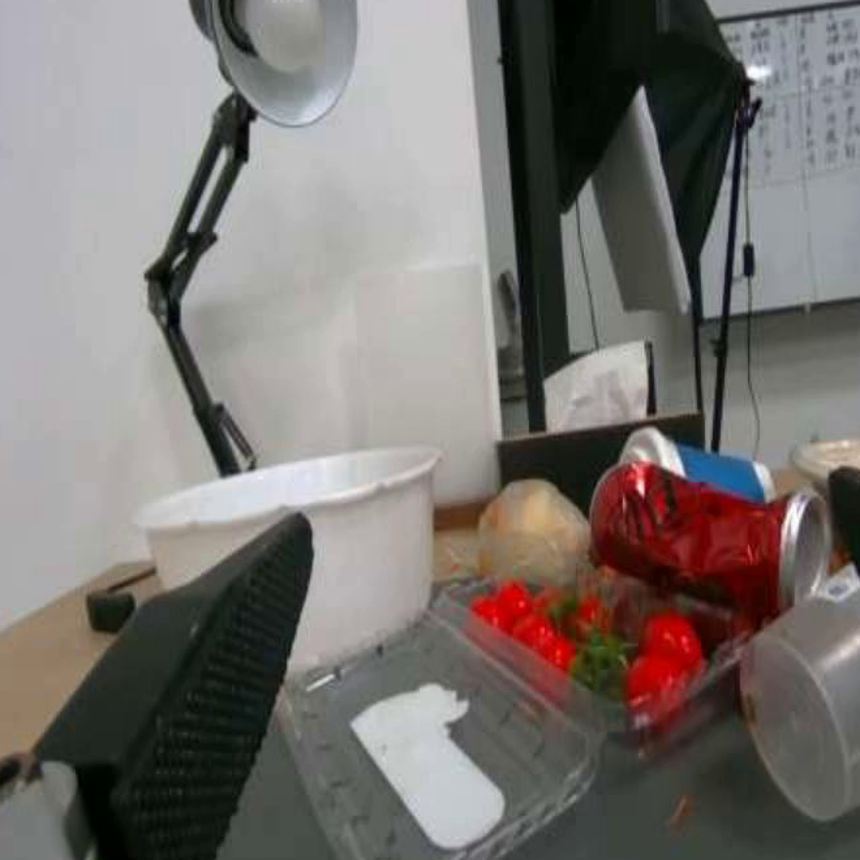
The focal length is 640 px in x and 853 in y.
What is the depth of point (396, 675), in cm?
39.9
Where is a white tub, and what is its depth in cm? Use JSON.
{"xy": [368, 504], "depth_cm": 42.7}
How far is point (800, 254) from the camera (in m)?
2.56
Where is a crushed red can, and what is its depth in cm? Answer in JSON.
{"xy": [716, 546], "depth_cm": 34.2}
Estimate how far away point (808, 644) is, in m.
0.24
